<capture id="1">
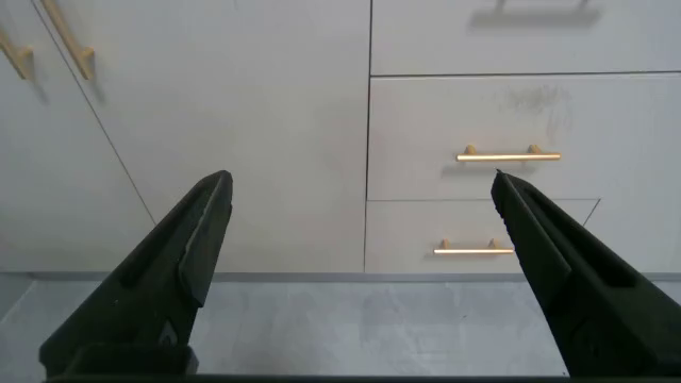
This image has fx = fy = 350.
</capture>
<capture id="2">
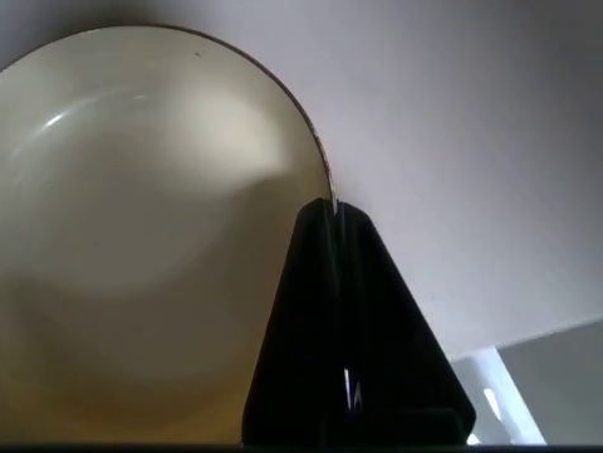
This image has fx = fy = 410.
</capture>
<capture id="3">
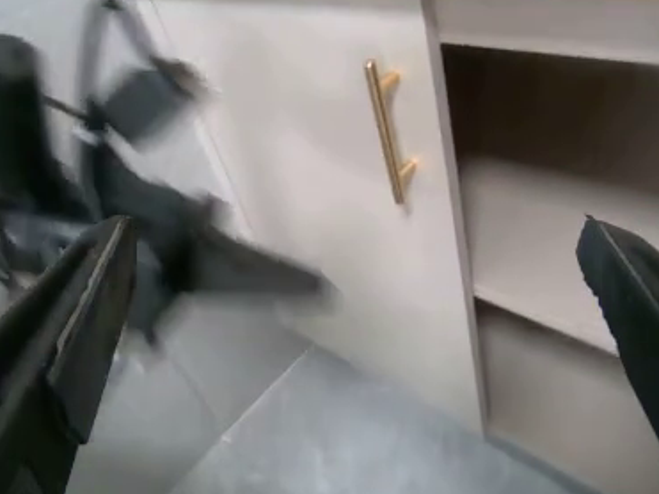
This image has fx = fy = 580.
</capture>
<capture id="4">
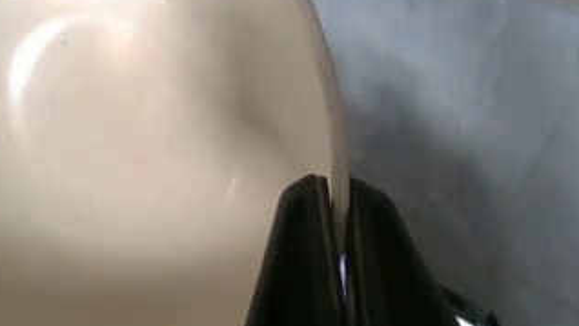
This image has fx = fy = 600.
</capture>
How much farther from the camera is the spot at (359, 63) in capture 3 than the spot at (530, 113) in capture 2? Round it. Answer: 0.35 m.
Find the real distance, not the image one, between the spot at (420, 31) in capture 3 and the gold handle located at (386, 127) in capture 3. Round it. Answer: 0.09 m.
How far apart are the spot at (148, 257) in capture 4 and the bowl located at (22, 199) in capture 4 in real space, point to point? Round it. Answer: 0.05 m.
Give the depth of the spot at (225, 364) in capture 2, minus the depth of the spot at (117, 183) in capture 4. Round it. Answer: -0.03 m.
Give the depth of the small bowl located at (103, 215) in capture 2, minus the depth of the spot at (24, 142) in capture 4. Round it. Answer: -0.03 m.
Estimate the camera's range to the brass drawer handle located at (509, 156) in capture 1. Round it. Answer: 0.59 m.
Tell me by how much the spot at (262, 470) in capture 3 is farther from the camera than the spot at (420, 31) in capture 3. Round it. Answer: 0.58 m.
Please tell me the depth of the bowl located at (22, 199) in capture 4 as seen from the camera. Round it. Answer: 0.19 m.
